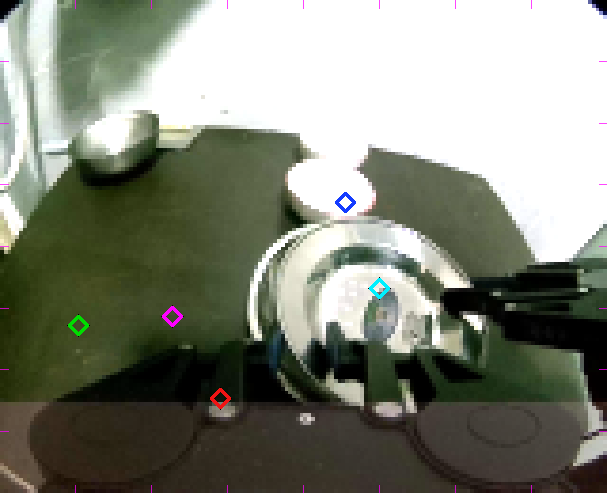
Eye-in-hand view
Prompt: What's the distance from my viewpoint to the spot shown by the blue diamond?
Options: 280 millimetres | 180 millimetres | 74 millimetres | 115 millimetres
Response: 280 millimetres

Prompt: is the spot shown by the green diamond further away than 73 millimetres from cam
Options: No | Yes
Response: Yes

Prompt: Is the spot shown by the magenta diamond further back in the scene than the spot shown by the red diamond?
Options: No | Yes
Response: Yes

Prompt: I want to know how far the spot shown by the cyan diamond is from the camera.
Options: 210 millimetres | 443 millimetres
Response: 210 millimetres

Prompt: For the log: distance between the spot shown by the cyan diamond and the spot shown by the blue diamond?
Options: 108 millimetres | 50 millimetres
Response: 108 millimetres

